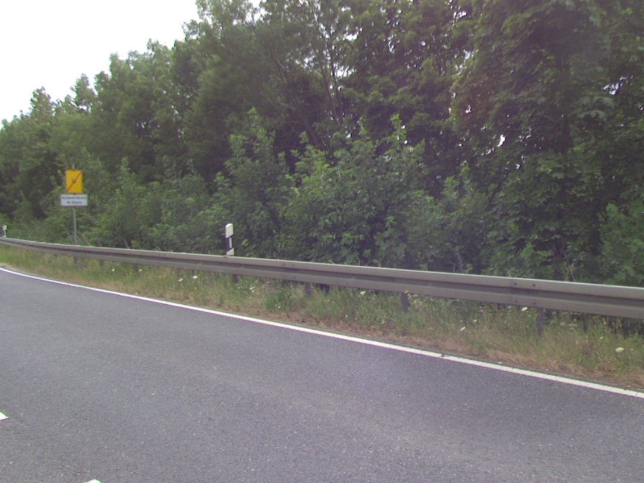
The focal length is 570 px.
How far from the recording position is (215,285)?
10894 millimetres

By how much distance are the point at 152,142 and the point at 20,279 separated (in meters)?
18.1

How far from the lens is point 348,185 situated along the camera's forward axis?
11.5 metres

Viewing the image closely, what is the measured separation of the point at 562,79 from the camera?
944 centimetres

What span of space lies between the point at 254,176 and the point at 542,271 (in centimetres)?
812

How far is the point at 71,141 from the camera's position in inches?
1285

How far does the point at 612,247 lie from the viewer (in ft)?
24.2

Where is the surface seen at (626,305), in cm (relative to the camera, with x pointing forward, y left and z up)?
(551, -303, -62)

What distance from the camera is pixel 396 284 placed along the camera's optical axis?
7.52 metres

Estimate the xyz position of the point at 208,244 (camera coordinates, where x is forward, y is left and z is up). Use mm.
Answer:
(14747, 2895, -78)

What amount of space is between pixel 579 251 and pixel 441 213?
2.63 m

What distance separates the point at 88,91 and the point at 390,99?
98.6ft

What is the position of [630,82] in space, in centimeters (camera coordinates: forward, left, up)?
(825, -470, 235)

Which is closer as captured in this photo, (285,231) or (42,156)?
(285,231)

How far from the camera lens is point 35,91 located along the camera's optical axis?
49976 millimetres

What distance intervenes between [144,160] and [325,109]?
487 inches

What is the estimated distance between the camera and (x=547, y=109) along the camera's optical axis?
829 cm

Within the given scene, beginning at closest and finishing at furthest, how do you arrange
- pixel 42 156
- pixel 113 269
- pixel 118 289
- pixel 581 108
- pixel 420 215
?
pixel 581 108 → pixel 420 215 → pixel 118 289 → pixel 113 269 → pixel 42 156

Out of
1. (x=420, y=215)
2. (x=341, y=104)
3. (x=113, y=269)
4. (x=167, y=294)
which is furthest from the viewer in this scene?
(x=341, y=104)

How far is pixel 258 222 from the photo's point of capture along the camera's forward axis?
1332 cm

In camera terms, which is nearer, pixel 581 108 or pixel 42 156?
pixel 581 108

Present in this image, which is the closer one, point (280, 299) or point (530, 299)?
point (530, 299)

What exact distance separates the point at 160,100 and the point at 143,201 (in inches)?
375
